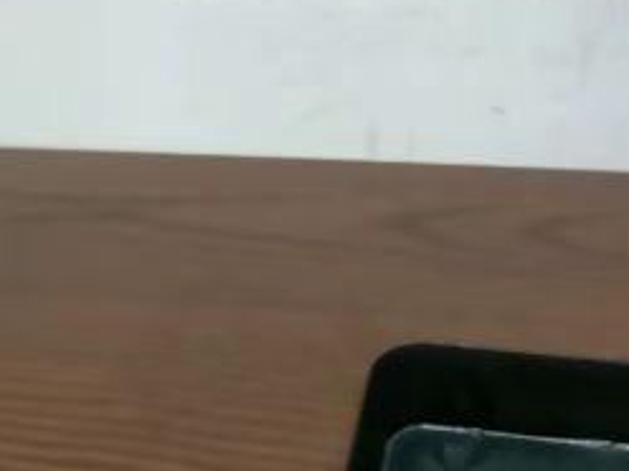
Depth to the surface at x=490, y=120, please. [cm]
Approx. 58.7 centimeters
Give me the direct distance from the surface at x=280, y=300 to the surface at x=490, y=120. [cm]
Approx. 22.9 centimeters
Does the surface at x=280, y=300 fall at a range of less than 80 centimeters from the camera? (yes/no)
Yes
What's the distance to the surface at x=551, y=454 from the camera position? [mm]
Approx. 333 millimeters
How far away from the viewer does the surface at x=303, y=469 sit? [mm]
Approx. 336 millimeters
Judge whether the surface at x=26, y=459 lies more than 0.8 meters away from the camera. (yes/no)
No
